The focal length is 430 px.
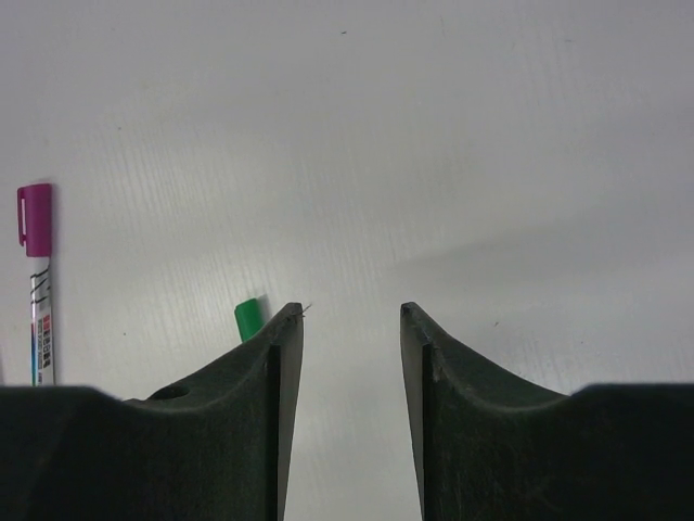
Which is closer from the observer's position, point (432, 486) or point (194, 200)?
point (432, 486)

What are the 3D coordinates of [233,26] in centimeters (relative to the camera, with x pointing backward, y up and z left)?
(-22.1, 12.6, 6.3)

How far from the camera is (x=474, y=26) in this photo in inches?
8.01

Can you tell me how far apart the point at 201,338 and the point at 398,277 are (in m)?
0.113

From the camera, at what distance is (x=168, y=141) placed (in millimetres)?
230

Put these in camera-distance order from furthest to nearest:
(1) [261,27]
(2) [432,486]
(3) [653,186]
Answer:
(1) [261,27] > (3) [653,186] > (2) [432,486]

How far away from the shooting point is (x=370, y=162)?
214 mm

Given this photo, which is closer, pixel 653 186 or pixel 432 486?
pixel 432 486

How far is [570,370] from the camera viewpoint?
205mm

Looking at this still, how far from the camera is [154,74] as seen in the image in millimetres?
229

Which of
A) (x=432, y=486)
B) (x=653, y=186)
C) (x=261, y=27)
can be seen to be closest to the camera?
(x=432, y=486)

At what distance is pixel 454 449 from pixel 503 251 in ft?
0.512

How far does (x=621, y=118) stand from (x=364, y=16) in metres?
0.133

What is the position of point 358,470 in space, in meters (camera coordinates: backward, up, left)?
(-0.224, -0.108, -0.002)

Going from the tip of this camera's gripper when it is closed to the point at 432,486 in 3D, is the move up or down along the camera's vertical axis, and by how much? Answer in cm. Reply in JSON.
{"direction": "down", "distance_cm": 3.0}

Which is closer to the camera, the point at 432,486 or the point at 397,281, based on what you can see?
the point at 432,486

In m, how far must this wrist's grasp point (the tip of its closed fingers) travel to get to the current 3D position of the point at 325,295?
0.073

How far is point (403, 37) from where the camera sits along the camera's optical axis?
209 mm

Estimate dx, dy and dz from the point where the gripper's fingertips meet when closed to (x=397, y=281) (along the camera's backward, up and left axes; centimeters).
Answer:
(-6.6, 0.8, -2.3)

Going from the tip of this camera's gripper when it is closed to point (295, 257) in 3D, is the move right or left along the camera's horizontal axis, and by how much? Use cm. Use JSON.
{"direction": "left", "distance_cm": 2.9}

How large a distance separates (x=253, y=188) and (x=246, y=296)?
58 mm

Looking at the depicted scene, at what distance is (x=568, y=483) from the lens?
1.51 inches

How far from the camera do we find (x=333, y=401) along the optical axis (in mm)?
224

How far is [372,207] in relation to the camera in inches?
8.48

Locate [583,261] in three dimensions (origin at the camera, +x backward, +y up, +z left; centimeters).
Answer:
(-20.2, 0.3, -11.0)

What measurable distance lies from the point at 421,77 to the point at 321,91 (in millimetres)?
50

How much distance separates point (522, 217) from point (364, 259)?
0.079 m
